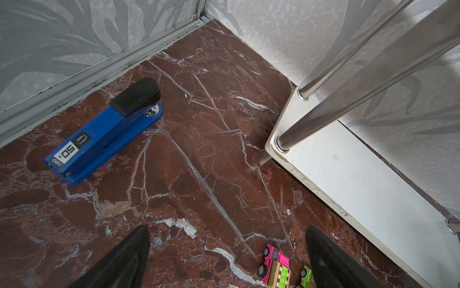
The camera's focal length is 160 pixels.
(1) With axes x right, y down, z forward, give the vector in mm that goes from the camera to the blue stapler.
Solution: (-122, -38, 206)
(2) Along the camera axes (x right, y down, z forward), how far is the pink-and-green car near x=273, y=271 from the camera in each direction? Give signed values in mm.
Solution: (59, 158, 214)
